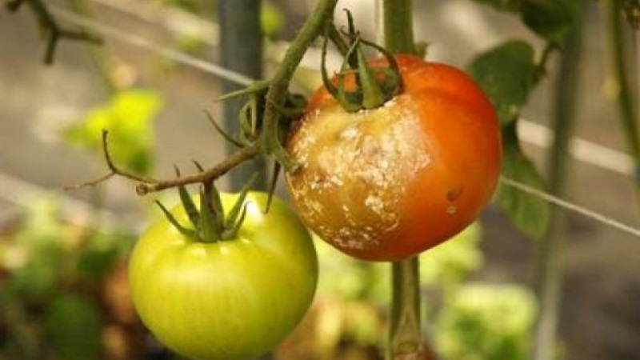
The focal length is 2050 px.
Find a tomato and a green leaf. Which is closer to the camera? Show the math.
Tomato: at (396, 163), depth ≈ 67.1 cm
Green leaf: at (516, 198), depth ≈ 90.8 cm
Depths: 67.1 < 90.8
Answer: tomato
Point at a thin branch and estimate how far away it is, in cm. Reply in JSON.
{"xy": [172, 182], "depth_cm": 69.3}
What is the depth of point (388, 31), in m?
0.77
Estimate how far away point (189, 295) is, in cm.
72.3
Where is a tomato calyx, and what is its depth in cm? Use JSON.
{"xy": [209, 214], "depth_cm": 73.1}
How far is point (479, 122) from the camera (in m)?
0.68
